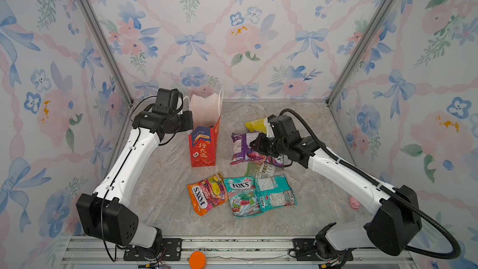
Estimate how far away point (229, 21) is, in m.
0.926
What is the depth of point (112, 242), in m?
0.437
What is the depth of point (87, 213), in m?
0.408
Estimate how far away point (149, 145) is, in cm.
50.0
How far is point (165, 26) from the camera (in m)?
0.942
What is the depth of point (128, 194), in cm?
44.6
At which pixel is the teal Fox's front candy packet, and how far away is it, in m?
(243, 194), 0.858 m
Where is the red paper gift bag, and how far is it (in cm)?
(203, 137), 82.0 cm
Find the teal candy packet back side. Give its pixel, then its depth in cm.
(272, 191), 86.4 cm
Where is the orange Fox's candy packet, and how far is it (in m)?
(208, 194), 0.853 m
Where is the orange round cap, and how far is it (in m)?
(198, 259), 0.653 m
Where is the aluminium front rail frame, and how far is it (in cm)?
(241, 259), 73.5 cm
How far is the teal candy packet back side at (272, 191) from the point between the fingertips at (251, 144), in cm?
22.2
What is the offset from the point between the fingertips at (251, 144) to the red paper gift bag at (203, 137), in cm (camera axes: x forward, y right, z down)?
-0.8, -18.7, -2.8
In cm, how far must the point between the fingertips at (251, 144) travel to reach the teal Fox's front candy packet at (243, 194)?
21.0
